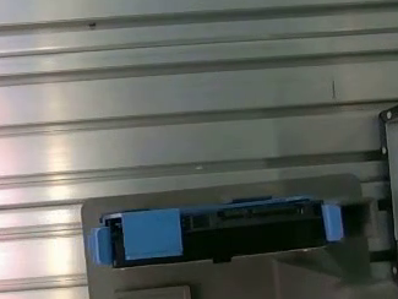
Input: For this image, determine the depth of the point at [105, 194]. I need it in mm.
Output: ~372 mm.
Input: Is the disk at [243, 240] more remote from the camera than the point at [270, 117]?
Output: No.
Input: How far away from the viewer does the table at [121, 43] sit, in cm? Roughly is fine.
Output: ~39 cm.
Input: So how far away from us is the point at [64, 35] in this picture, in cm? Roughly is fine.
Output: ~39 cm.
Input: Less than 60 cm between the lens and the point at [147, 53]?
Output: Yes.
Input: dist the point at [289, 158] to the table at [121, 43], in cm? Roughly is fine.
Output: ~16 cm.
